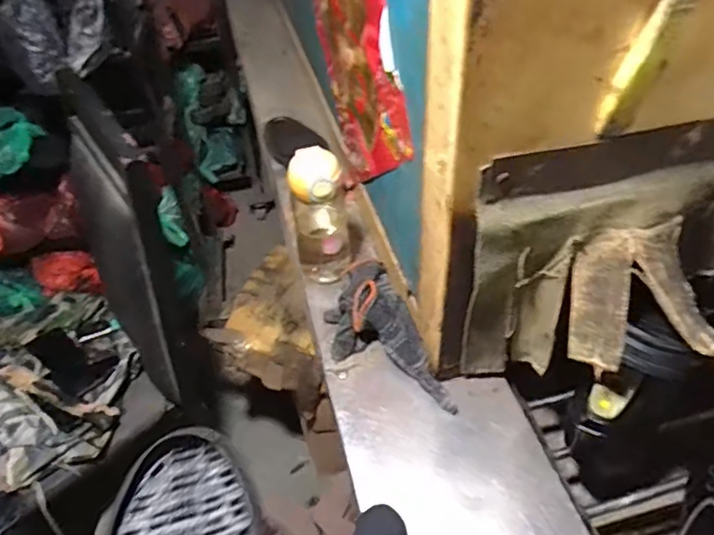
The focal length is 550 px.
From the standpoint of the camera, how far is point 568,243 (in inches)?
20.85

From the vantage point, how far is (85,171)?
90.2cm

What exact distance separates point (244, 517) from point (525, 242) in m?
0.335

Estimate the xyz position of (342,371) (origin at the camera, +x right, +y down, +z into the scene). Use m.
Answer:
(-0.018, 0.130, 0.692)

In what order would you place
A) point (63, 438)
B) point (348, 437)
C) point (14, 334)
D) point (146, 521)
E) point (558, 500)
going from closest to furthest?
point (146, 521), point (558, 500), point (348, 437), point (63, 438), point (14, 334)

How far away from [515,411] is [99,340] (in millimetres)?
745

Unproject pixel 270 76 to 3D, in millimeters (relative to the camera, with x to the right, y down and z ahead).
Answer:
(-216, -479, 1390)

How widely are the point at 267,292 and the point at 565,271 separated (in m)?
0.734

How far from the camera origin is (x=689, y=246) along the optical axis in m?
0.583

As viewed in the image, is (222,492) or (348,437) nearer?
(222,492)

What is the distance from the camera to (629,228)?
0.529 metres

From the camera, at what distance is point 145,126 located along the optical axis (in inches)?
52.37

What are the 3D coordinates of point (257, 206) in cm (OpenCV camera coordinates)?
(-36.8, -22.4, 203.9)

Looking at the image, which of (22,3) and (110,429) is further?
(22,3)

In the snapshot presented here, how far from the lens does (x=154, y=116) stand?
134.3 centimetres

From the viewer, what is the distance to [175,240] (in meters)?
1.269

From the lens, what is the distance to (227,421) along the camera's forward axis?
138.9 cm

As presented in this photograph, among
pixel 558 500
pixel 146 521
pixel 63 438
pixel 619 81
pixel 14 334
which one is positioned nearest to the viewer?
pixel 146 521

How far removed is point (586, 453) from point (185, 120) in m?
1.560

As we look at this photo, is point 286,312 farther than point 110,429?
Yes

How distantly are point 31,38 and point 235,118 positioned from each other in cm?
73.1

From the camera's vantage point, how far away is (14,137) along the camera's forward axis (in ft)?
4.056

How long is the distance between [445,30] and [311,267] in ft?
1.595
